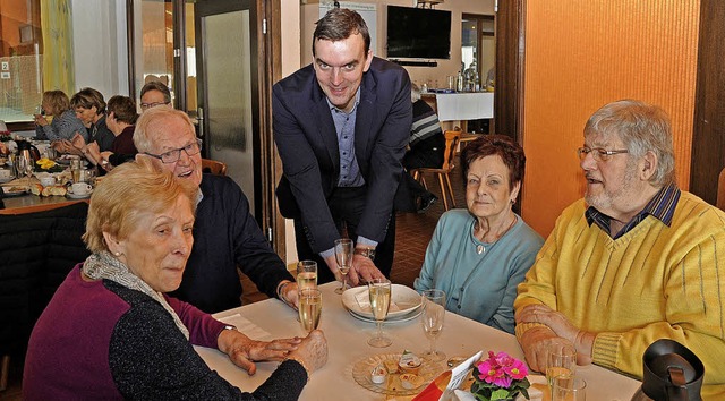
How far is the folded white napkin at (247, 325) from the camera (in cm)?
201.0
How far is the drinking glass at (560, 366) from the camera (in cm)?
144.3
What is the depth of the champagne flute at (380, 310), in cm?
185.9
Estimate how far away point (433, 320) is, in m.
1.729
